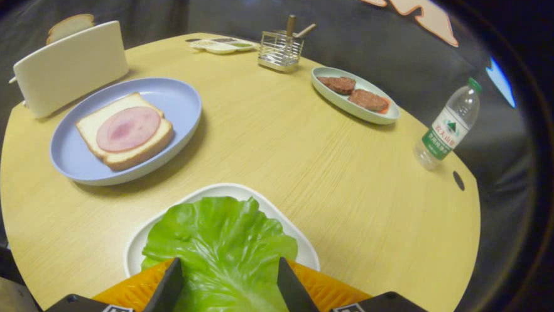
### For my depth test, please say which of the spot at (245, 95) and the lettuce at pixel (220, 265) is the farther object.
the spot at (245, 95)

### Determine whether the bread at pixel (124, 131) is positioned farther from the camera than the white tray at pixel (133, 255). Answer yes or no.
yes

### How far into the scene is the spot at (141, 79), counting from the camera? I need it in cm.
about 26 centimeters

